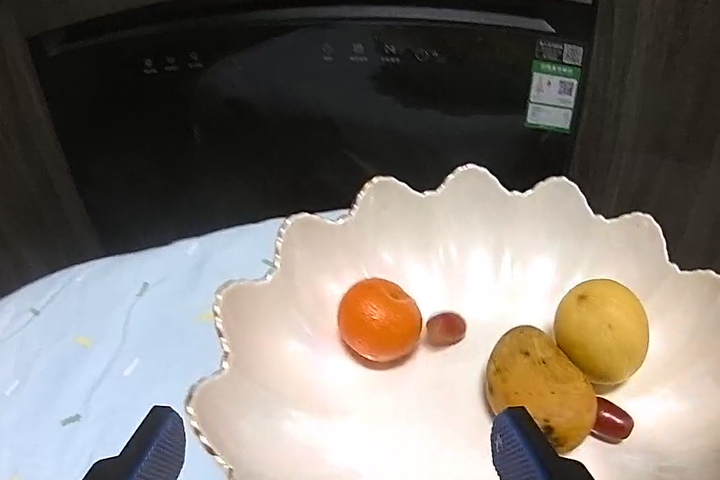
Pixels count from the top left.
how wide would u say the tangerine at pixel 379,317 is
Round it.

0.05 metres

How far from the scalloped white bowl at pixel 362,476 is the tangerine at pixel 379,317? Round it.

0.08 metres

